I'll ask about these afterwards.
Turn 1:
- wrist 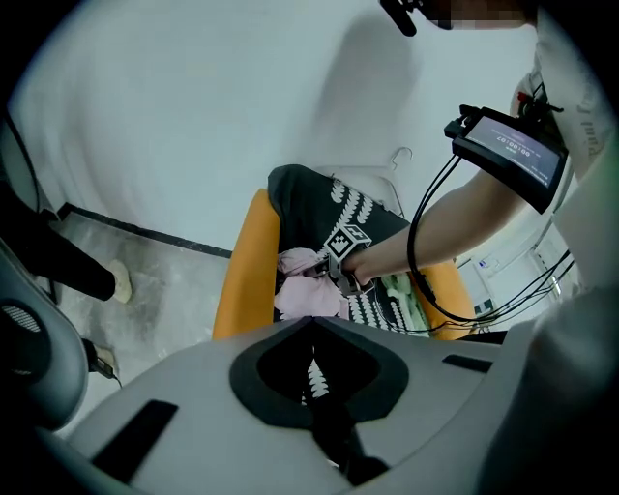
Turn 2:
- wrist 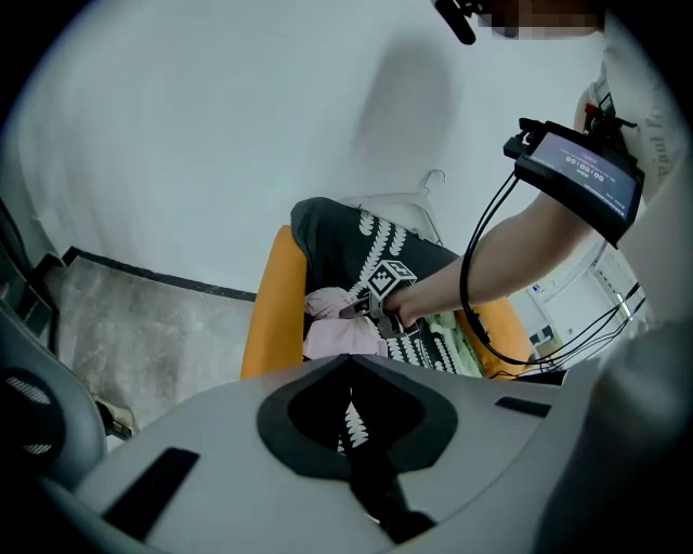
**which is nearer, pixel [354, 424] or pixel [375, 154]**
Pixel [354, 424]

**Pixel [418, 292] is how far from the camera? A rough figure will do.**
30 centimetres

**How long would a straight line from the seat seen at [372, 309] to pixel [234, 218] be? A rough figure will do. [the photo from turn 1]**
68 centimetres

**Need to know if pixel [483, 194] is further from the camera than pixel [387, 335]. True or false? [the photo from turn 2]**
True

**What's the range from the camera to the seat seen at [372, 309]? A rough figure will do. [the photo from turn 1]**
54 centimetres

